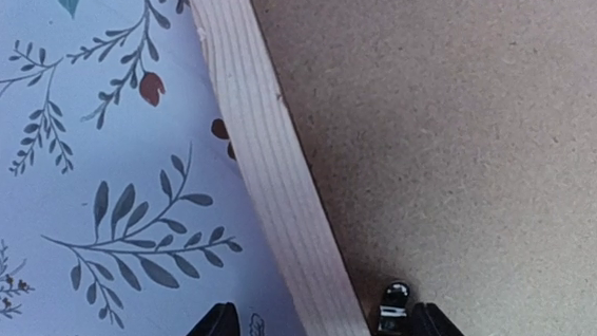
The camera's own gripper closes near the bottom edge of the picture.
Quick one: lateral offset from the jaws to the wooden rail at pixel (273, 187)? 1.3 cm left to line up with the wooden rail at pixel (273, 187).
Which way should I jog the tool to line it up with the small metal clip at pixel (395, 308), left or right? Pretty sure it's right.
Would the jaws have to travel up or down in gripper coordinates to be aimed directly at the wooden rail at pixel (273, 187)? In the gripper's frame, pointing straight at the wooden rail at pixel (273, 187) requires the gripper to move up.
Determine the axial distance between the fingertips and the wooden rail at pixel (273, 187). Something like 1.1 cm.
